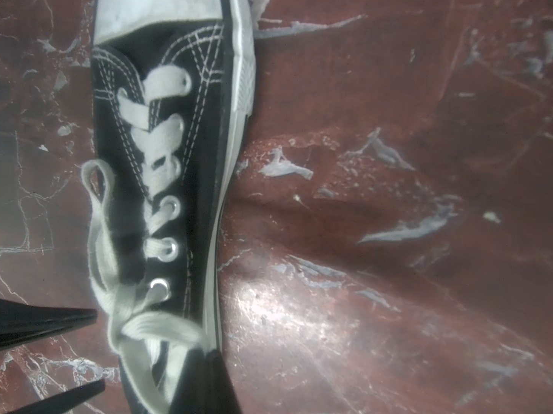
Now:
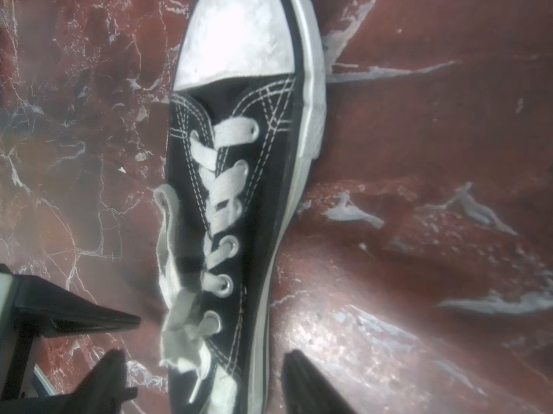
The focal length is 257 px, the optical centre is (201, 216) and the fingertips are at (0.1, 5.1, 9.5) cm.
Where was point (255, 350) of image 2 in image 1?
[206, 314]
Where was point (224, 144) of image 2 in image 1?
[156, 96]
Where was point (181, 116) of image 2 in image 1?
[105, 73]
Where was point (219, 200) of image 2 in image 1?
[155, 158]
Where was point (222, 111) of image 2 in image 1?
[150, 60]
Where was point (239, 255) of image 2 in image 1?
[182, 216]
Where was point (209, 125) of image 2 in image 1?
[137, 79]
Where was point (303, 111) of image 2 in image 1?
[234, 61]
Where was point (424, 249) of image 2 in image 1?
[347, 193]
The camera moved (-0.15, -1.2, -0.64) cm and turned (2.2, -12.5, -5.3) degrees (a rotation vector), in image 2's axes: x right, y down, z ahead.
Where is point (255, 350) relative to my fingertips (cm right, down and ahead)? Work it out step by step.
Same point in image 1: (206, 314)
Lens distortion: small, but non-square pixels can throw off triangulation
Depth ≈ 14.2 cm
Right of the camera ≈ 3.0 cm
Down from the camera ≈ 6.9 cm
From the fingertips = (right, down, depth) − fingertips = (3.0, 6.9, 14.2) − (0.1, 5.1, 9.5) = (2.9, 1.8, 4.7) cm
Between the fingers? no
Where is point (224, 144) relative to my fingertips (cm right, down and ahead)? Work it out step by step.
Same point in image 1: (156, 96)
Lens distortion: small
With the camera's turn undone = (156, 96) rotated by (-2.2, 12.5, 5.3) degrees = (223, 108)
Parallax in y = 108 − 144 = -36 px
Pixels from centre = 108 − 216 = -108 px
Depth = (focal length × move down − pixels from centre × move ahead) / parallax = (257 × (-1.2) − (-108) × (-0.64)) / (-36) = (-308.4 − 69.12) / (-36) = -377.52 / (-36) = 10.5 cm
Right of the camera ≈ 1.0 cm
Down from the camera ≈ -2.8 cm
From the fingertips = (right, down, depth) − fingertips = (1.0, -2.8, 10.5) − (0.1, 5.1, 9.5) = (0.9, -7.9, 1.0) cm
Between the fingers? no
